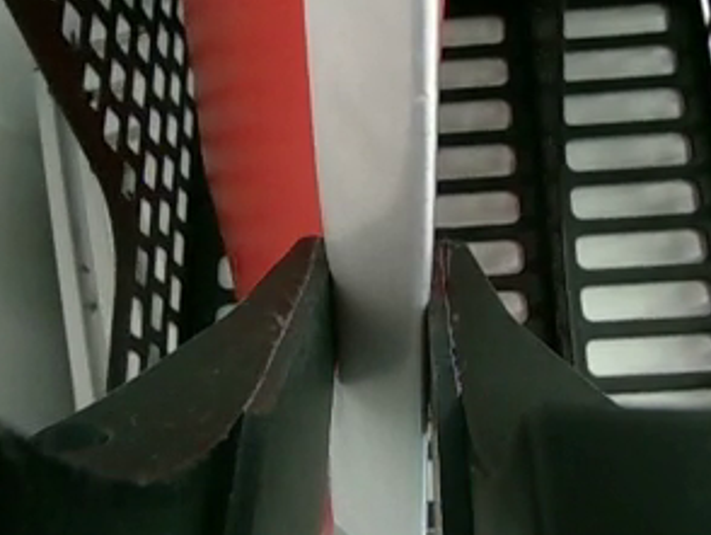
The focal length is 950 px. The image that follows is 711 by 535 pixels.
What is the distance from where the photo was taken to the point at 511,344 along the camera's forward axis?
9.9cm

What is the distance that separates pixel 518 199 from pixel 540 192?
1.1 cm

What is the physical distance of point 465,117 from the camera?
1.483ft

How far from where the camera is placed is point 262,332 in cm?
10.5

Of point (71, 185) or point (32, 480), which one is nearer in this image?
point (32, 480)

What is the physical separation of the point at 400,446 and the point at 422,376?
0.61 inches

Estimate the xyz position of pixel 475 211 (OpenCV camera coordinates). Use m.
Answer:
(0.056, -0.026, 0.437)

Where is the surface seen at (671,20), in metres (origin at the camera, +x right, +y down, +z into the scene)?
(0.153, -0.119, 0.440)

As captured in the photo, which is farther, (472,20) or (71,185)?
(71,185)

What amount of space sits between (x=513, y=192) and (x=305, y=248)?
1.014 feet

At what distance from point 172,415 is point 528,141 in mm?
376

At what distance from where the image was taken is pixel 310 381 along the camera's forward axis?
0.356 ft

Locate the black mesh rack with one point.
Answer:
(651, 122)

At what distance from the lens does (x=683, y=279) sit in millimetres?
412

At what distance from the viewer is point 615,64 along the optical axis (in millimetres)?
443

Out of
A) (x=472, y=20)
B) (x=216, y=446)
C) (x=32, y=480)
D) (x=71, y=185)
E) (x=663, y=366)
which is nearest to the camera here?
(x=32, y=480)

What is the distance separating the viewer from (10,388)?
48.6 cm

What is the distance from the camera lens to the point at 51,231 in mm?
555
